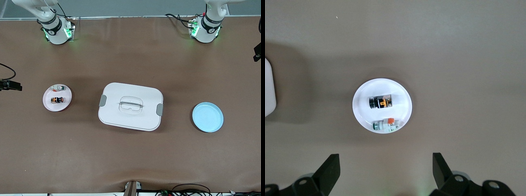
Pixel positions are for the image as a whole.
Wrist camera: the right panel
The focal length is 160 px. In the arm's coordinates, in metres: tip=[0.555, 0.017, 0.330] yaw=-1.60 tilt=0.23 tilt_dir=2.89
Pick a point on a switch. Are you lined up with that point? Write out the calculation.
Switch: pixel (386, 124)
Spot straight below the gripper: (397, 83)
Offset right in the image ≈ -0.033 m
Offset up in the image ≈ -0.127 m
Image right, in the arm's axes = (cos(yaw), sin(yaw)) = (cos(-1.60), sin(-1.60)) = (-0.029, -1.000)
Image up, in the arm's axes = (-sin(yaw), cos(yaw)) = (1.000, -0.029)
Move = offset right · image right + offset up · image up = -0.033 · (-0.029, -1.000) + (-0.127) · (1.000, -0.029) = (-0.126, 0.037) m
Target = tip + move = (0.555, 0.017) + (-0.126, 0.037) = (0.429, 0.054) m
Length of the move = √((-0.126)² + 0.037²) = 0.131 m
Lined up (within 0.02 m)? 0.131 ≥ 0.02, so no
